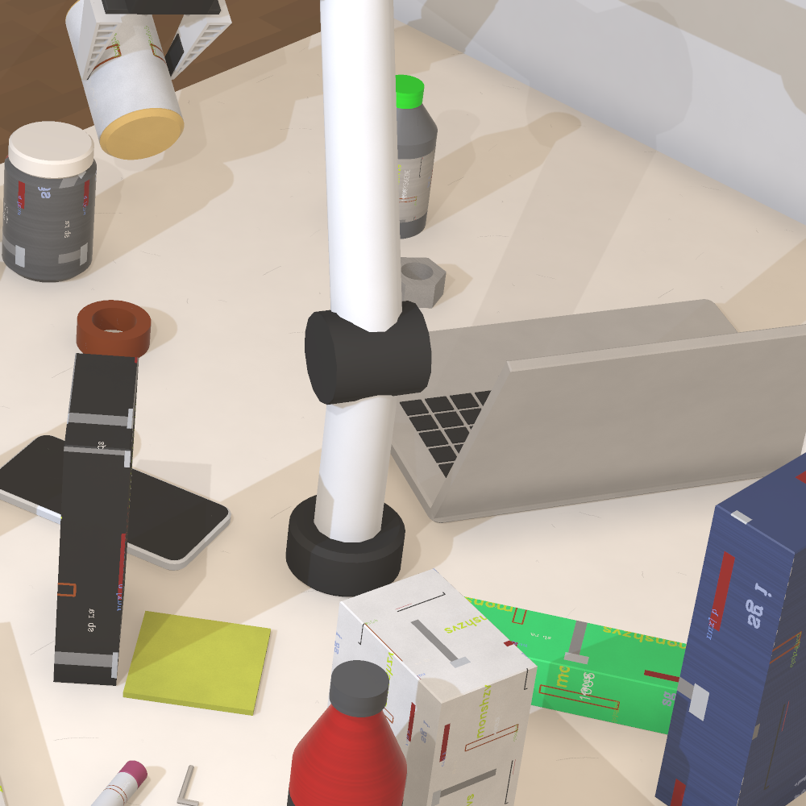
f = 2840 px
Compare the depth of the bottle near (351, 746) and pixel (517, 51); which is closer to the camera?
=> The bottle near (351, 746)
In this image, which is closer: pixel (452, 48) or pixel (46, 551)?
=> Pixel (46, 551)
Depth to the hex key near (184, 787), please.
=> Around 1.7 m
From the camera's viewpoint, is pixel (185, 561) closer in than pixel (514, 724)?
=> No
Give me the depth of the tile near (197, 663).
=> Around 1.7 m
